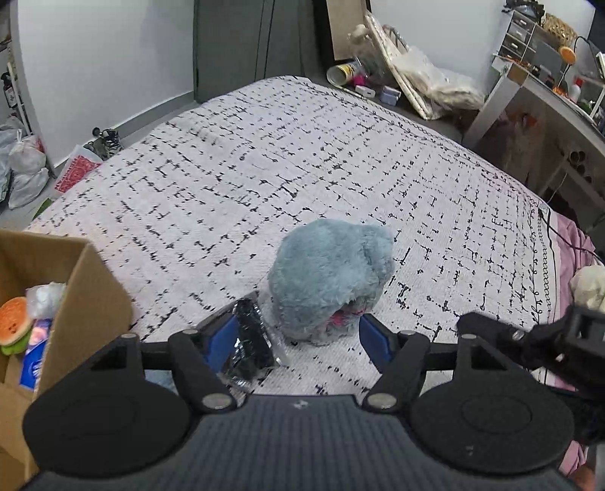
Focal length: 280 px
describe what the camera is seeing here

A black gripper with blue fingertips is over a bed with a black-and-white patterned cover, facing a fluffy blue-grey item and a clear plastic packet with something black in it, with an open box to the left and a cluttered desk behind.

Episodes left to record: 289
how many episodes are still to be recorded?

There are 289 episodes left to record.

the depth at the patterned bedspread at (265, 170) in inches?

13.3 in.

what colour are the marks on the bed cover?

Black

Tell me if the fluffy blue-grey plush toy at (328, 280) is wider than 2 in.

Yes.

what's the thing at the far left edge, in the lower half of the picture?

An open cardboard box

